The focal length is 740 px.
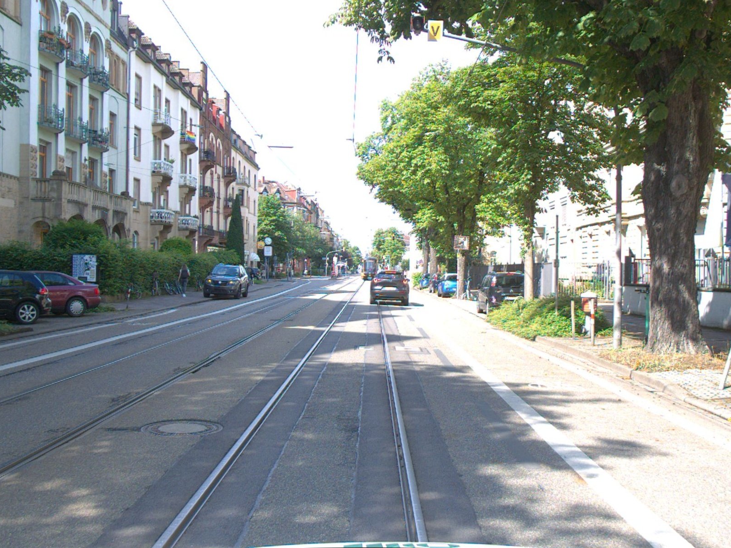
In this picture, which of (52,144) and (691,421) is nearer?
(691,421)

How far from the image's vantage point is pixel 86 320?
21.9m

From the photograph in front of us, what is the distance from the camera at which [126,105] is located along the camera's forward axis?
1956 inches

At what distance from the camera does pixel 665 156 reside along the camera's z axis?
1263 centimetres

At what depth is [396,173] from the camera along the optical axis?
45.1 metres

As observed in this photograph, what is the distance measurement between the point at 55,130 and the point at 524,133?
2507cm

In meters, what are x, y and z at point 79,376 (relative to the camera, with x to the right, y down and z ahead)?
(-4.08, 1.38, 10.49)

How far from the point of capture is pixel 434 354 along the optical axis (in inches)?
552

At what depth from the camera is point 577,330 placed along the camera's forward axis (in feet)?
61.1

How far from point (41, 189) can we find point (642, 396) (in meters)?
32.2

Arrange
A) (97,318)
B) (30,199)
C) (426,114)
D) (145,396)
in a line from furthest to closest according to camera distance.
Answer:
(426,114) > (30,199) > (97,318) > (145,396)

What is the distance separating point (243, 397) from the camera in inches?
351

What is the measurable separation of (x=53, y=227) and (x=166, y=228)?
22.0 meters

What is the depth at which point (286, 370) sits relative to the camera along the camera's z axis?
11352 mm

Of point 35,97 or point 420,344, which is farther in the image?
point 35,97

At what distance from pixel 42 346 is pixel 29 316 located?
6.22m

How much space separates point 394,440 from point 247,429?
1456 mm

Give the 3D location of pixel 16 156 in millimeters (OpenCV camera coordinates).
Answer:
(-16391, -5253, 34510)

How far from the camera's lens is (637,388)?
10719 millimetres

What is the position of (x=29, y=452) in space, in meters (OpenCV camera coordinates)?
(-2.83, 1.43, 6.21)

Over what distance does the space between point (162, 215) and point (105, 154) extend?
1044 cm

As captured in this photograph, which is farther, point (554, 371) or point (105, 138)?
point (105, 138)

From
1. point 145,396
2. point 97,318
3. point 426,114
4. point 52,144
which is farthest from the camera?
point 426,114
